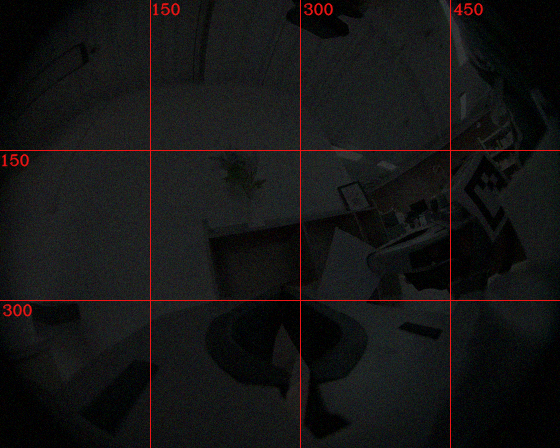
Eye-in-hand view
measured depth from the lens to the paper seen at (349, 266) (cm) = 16
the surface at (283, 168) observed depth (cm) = 64
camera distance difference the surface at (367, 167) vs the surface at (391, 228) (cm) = 116
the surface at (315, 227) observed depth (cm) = 59
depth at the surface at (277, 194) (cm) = 57
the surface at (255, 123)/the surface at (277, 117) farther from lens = surface at (277, 117)
